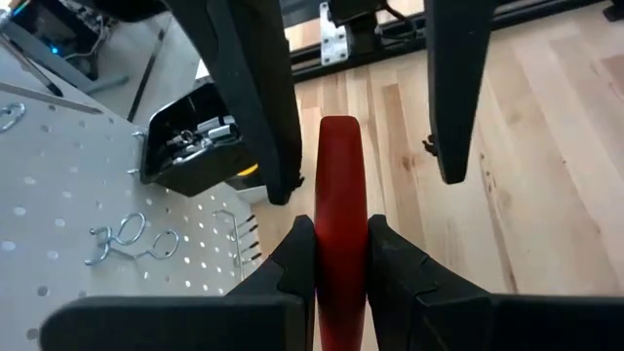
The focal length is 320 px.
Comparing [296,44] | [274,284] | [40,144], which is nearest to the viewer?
[274,284]

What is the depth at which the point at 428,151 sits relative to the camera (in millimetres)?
456

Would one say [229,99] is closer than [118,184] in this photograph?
Yes

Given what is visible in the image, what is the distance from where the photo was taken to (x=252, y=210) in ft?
1.701

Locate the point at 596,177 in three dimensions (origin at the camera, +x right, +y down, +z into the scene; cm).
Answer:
(33.1, -0.1, 36.6)

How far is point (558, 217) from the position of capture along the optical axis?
1.182 ft

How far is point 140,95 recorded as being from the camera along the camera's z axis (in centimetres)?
226.9

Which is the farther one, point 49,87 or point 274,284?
point 49,87

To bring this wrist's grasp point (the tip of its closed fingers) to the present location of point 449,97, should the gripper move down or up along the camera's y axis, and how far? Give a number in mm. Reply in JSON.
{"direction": "up", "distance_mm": 36}

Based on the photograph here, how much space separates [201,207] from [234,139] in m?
0.139

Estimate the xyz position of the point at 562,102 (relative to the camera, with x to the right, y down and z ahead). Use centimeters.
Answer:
(33.5, -10.2, 42.1)

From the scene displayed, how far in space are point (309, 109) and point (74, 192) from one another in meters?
0.403

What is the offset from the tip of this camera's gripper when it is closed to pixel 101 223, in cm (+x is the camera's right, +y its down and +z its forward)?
(-18.5, 1.8, 14.9)

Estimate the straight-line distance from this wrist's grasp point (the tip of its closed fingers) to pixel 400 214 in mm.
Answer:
337

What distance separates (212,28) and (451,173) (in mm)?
65

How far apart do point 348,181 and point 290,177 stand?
0.056ft

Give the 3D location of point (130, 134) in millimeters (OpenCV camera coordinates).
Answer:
(-193, -47, 330)

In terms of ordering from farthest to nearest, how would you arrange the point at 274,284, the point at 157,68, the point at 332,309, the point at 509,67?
1. the point at 157,68
2. the point at 509,67
3. the point at 332,309
4. the point at 274,284

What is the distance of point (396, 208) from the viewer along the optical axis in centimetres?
43.4

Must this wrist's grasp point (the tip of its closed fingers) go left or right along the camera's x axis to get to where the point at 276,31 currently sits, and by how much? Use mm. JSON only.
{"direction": "left", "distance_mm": 21}

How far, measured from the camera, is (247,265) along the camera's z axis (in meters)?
0.425

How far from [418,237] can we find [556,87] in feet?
0.945

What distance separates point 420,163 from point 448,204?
72 millimetres

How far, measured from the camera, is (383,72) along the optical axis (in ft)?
1.834

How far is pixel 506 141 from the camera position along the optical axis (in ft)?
1.388

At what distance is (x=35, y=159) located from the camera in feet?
0.756

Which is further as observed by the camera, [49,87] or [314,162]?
[314,162]
